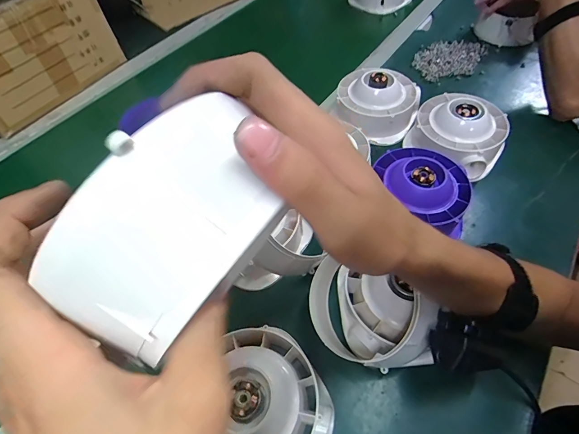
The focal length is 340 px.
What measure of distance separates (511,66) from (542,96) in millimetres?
132

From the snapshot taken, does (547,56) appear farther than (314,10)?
No

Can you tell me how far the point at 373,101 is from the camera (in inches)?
20.79

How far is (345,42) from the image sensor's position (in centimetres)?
153.5

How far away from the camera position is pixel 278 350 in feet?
1.20

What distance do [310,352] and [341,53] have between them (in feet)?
5.10

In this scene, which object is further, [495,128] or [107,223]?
[495,128]

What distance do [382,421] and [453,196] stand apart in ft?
0.88

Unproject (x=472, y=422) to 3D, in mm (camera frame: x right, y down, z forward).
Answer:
(181, 202, 323)

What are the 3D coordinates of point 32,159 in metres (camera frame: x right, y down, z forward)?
(-0.488, -0.110, 0.666)

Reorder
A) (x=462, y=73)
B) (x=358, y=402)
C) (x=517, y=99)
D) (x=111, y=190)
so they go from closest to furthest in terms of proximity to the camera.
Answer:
(x=111, y=190), (x=358, y=402), (x=517, y=99), (x=462, y=73)

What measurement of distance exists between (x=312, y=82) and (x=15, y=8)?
140.6 cm

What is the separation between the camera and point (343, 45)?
154.8 centimetres

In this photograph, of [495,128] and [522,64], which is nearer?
[495,128]

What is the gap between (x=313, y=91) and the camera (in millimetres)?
1838

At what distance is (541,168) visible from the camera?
18.91 inches

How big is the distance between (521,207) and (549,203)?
1.48 inches

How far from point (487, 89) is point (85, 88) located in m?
0.78

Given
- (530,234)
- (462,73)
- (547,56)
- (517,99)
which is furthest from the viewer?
(462,73)

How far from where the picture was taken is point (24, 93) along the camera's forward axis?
2.012 ft

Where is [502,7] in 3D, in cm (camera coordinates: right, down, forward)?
(41.4, -40.5, 63.1)

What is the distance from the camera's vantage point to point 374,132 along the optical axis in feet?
1.78

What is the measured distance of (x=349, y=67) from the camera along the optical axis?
1.66 meters
